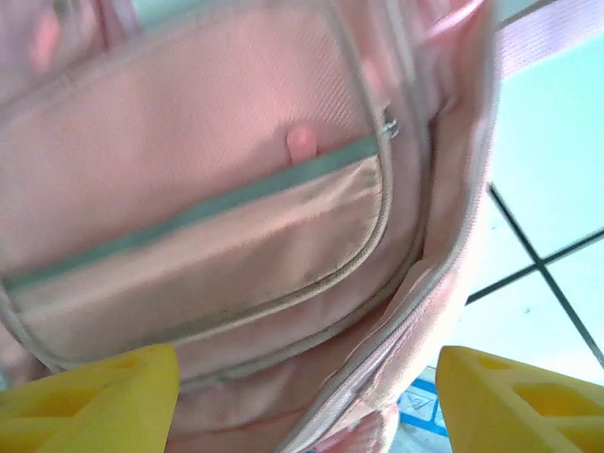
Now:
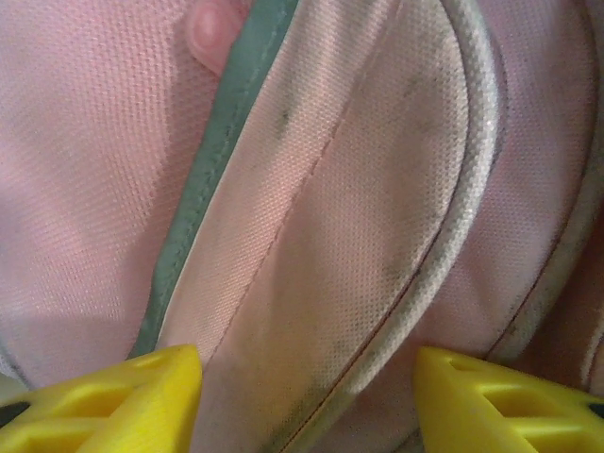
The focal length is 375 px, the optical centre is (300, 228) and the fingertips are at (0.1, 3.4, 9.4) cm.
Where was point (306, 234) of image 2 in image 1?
[275, 249]
